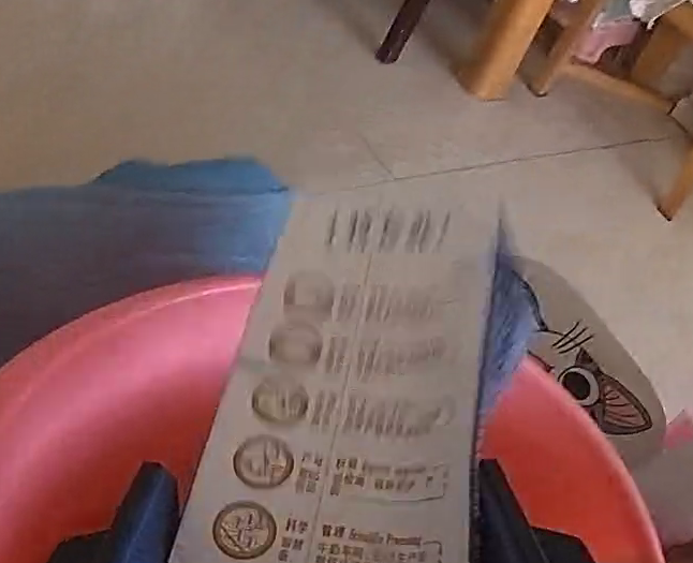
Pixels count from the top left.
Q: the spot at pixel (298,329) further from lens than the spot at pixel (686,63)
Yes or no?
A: No.
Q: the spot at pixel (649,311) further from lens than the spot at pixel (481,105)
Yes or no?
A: No.
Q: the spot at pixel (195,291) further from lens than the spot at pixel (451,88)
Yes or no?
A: No.
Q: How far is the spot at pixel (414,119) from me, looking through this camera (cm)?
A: 125 cm.
